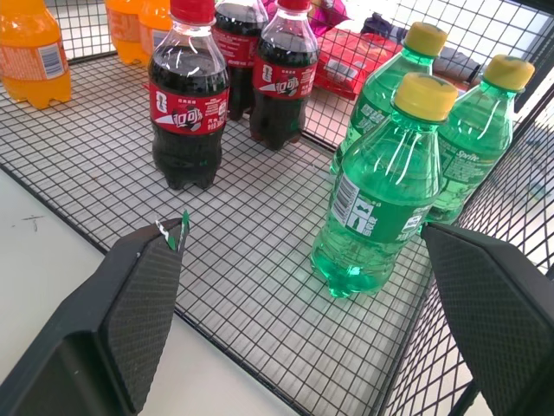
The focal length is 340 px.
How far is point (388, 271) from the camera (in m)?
0.249
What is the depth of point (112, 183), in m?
0.314
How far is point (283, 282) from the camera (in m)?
0.271
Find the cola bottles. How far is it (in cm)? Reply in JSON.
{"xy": [186, 107], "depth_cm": 25.4}
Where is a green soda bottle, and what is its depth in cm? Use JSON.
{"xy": [381, 185], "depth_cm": 19.3}
